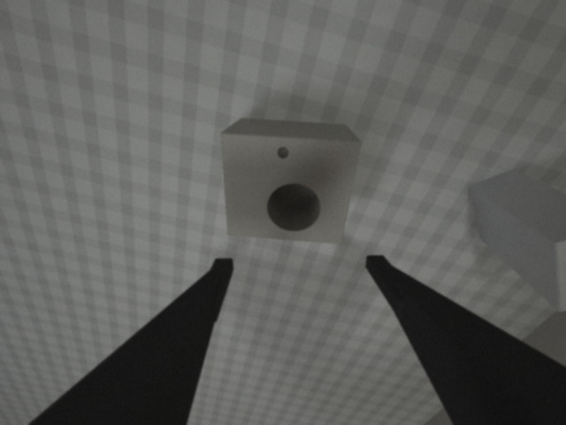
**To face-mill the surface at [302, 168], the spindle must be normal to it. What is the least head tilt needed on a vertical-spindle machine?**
Around 0 degrees

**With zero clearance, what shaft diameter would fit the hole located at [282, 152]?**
Around 7 mm

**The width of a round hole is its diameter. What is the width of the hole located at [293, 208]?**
Around 35 mm

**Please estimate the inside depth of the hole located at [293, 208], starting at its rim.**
Around 37 mm

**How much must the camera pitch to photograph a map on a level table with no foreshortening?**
Around 29 degrees

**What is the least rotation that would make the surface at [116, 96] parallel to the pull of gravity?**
Around 90 degrees

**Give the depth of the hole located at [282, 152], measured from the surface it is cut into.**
Around 5 mm

